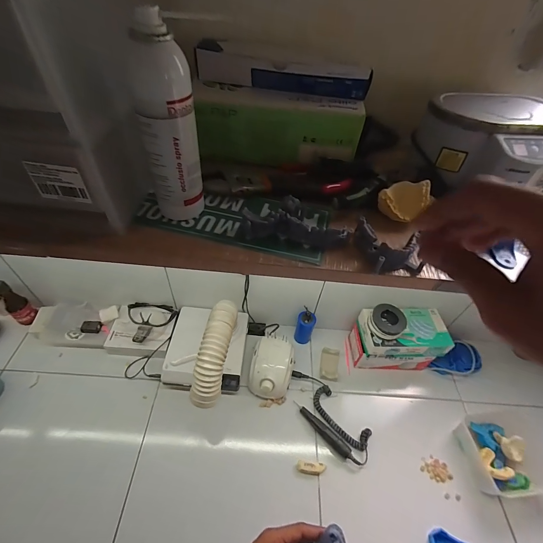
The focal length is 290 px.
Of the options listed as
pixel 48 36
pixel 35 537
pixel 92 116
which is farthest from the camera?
pixel 35 537

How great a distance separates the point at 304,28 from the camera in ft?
1.25

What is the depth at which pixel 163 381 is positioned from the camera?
0.71 m

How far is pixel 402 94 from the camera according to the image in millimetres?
442

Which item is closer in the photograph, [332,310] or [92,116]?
[92,116]

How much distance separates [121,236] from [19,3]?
17.5cm

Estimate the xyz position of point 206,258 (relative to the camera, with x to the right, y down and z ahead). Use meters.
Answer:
(-0.067, -0.013, 0.298)

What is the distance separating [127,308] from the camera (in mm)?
823

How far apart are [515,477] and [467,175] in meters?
0.72

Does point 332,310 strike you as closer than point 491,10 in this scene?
No

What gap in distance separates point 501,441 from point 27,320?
48.29 inches

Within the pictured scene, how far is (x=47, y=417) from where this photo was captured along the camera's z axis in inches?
28.96

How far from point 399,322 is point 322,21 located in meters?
0.64

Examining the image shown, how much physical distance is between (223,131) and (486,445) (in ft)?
2.93

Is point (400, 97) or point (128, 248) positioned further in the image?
point (400, 97)

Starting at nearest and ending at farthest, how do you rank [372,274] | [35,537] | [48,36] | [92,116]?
1. [48,36]
2. [92,116]
3. [372,274]
4. [35,537]

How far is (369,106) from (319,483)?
0.74m

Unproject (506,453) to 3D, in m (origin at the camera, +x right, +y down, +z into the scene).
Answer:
(0.546, 0.423, 0.681)

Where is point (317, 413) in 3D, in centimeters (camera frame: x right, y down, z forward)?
(11.5, 35.4, 73.1)

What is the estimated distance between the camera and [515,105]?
14.40 inches

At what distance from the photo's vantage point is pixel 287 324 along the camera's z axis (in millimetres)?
868

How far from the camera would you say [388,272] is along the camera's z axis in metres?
0.29

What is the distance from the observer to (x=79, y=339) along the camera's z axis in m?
0.76
